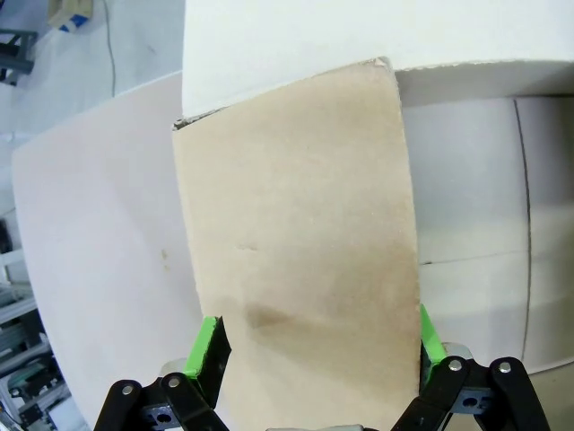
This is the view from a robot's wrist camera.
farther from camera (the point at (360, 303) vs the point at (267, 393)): The point at (267, 393).
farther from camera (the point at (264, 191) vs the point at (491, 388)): The point at (264, 191).
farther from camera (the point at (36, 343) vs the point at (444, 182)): The point at (36, 343).
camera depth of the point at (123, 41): 51.1 in.
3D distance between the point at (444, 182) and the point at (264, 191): 6.2 in.
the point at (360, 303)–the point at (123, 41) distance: 67.3 in.
